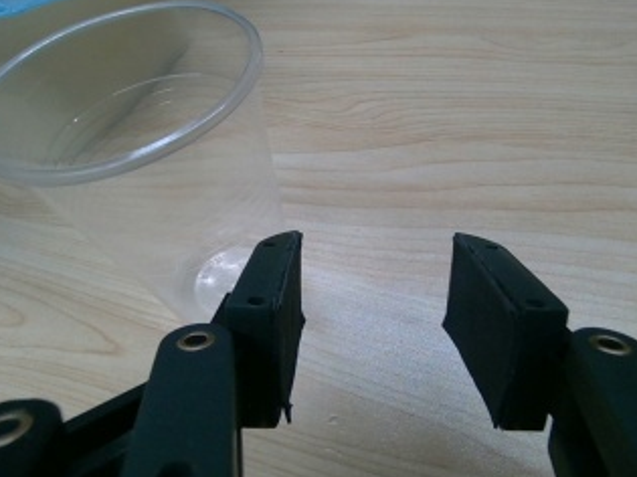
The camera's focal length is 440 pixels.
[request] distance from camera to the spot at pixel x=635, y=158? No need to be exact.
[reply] 18 centimetres
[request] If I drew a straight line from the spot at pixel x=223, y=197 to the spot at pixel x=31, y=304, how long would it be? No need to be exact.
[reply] 9 centimetres
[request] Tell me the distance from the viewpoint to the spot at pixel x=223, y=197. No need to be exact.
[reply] 21 centimetres
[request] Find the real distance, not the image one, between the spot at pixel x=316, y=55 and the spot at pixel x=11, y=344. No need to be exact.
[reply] 22 centimetres
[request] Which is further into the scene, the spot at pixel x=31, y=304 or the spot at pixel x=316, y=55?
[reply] The spot at pixel x=316, y=55
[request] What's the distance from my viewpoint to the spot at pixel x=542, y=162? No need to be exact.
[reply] 19 centimetres
